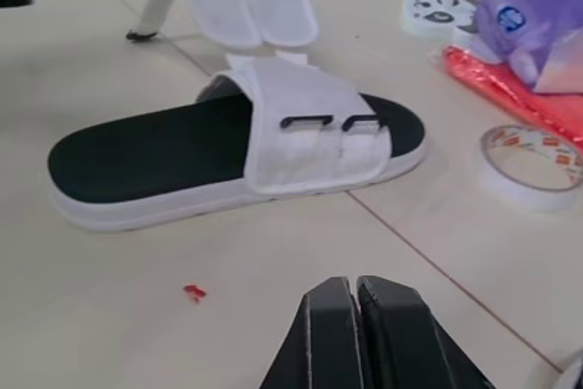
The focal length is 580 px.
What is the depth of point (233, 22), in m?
0.394
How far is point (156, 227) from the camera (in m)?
0.339
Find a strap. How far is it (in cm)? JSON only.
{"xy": [318, 139], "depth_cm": 35.0}
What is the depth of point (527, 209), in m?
0.417
